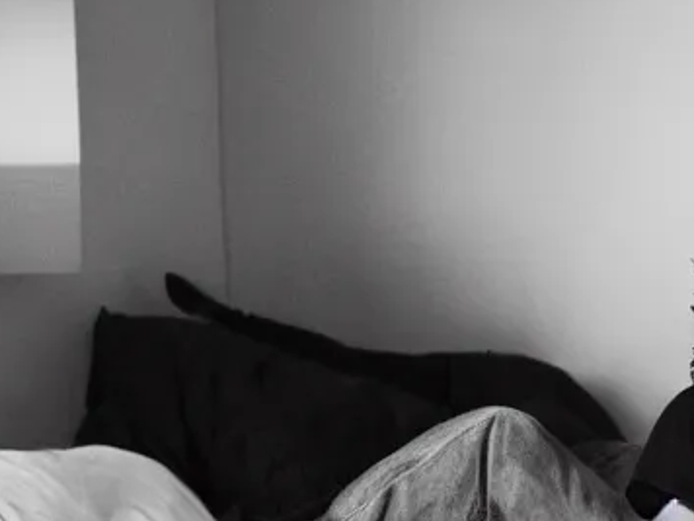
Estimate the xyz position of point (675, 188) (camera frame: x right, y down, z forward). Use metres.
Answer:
(0.60, -0.13, 3.01)

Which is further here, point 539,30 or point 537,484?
point 539,30

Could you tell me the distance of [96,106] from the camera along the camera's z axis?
3235 millimetres

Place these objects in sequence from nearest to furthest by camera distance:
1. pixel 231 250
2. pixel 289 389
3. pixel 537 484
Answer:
1. pixel 537 484
2. pixel 289 389
3. pixel 231 250

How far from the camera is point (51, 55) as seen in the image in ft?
9.36

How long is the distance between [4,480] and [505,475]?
0.72 meters

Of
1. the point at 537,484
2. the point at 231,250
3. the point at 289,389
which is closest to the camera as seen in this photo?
the point at 537,484

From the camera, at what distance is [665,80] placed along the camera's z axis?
302cm

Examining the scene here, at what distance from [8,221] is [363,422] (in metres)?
0.72

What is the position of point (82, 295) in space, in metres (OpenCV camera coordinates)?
(-0.53, 0.07, 3.19)

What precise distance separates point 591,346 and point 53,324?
3.44ft

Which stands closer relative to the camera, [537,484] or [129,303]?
[537,484]

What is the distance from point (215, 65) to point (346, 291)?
0.61 metres

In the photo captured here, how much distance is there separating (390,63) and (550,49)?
0.37m

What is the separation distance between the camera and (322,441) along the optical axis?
2.72m

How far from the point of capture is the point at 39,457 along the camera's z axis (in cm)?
236

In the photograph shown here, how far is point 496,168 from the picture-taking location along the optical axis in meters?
3.24

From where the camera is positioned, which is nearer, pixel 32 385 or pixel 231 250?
pixel 32 385

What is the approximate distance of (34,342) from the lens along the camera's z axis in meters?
3.06

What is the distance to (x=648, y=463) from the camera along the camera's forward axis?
1.81 m

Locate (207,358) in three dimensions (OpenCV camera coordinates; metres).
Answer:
(-0.26, 0.18, 2.91)

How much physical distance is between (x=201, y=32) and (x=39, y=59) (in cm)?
78

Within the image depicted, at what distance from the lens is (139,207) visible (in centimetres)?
335
